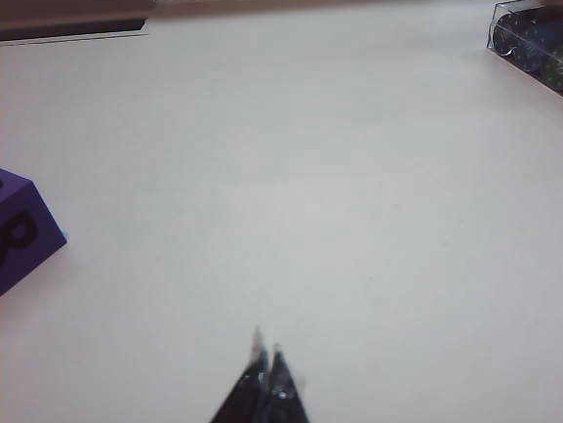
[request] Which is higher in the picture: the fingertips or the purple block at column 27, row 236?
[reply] The purple block at column 27, row 236 is higher in the picture.
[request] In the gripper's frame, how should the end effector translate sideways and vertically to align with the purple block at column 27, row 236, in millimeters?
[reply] Move 155 millimeters left and 76 millimeters down.
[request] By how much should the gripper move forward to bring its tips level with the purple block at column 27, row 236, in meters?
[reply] Looks like 0.137 meters.
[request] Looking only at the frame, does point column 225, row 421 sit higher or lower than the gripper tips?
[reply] Point column 225, row 421 is lower in the frame.
